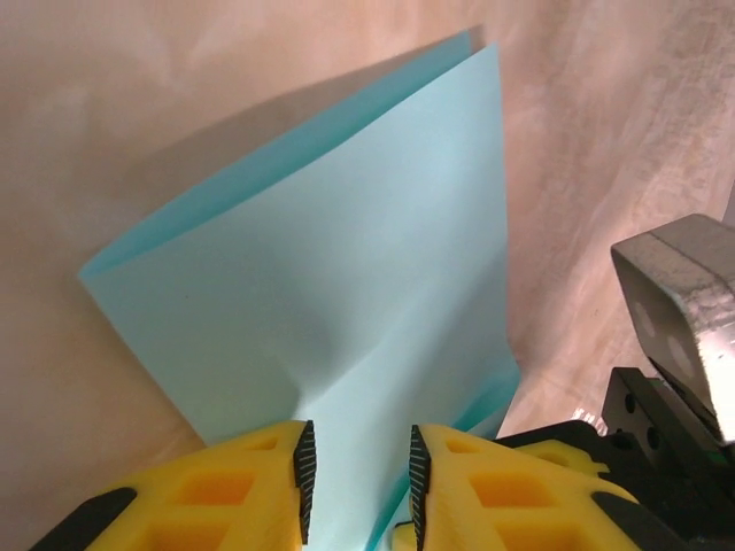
Compared to the spot at pixel column 404, row 340, how much farther from the lens is the spot at pixel column 501, row 418? Roughly is fine. Write numbers in words. six centimetres
If I'm looking through this camera, how far away is the spot at pixel column 113, row 373? Roughly is fine. Write numbers in words. seven centimetres
Need depth of the spot at pixel column 405, row 402 from the camera. Roughly is fine. Write numbers in words. thirteen centimetres
Estimate depth: the spot at pixel column 85, row 266. Roughly is fine. Write numbers in words. six centimetres
Let me know the depth of the spot at pixel column 389, row 484. Roughly is fine. Write numbers in words. fourteen centimetres
I'd like the distance from the camera to the spot at pixel column 379, row 96. Roughly is fine. Write numbers in words. nine centimetres
